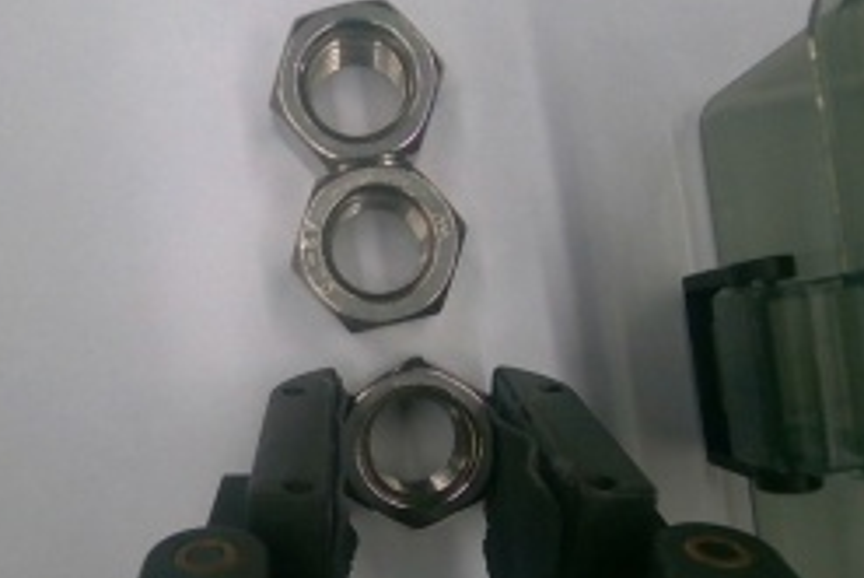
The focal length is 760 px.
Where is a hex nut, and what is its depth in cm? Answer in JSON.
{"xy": [362, 33], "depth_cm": 9.9}
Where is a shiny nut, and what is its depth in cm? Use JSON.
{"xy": [393, 190], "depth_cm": 9.8}
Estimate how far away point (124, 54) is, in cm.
10.6
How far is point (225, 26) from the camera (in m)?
0.106
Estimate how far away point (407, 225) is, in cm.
10.9
